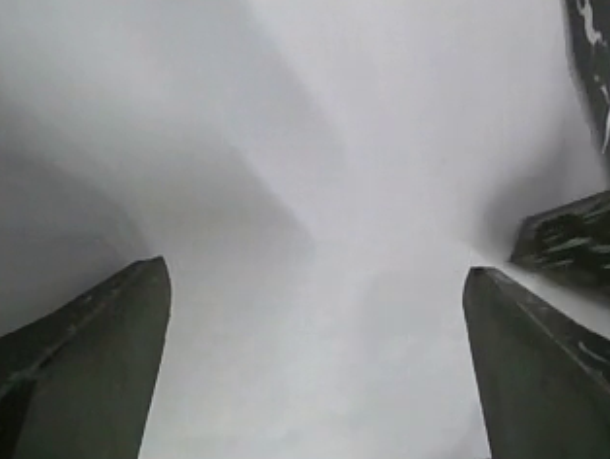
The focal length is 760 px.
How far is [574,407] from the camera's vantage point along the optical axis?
0.294 ft

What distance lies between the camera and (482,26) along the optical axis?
232 mm

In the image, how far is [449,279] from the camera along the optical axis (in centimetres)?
24.1

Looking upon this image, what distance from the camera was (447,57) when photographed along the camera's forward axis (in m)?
0.220

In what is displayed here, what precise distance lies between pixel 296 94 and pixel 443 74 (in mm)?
64

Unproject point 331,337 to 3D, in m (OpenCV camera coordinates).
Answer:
(0.007, 0.028, 0.201)

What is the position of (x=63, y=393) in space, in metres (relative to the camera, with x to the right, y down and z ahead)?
(-0.030, 0.020, 0.096)

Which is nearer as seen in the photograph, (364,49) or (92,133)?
(92,133)

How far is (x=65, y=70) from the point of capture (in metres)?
0.133

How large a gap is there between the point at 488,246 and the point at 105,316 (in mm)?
169

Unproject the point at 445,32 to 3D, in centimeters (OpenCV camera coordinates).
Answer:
(4.1, -5.8, 21.8)

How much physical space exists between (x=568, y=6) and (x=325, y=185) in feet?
0.478

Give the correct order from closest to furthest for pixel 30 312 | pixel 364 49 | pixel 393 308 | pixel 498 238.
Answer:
1. pixel 30 312
2. pixel 364 49
3. pixel 393 308
4. pixel 498 238

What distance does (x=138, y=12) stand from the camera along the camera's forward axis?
14.1cm

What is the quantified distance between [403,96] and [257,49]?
0.185 feet

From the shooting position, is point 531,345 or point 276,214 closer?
point 531,345

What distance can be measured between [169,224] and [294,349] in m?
0.053

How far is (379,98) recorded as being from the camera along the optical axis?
0.655ft

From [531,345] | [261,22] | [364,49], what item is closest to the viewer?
[531,345]

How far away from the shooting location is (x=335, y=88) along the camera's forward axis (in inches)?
7.30

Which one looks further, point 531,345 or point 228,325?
point 228,325

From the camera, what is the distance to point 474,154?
240 mm
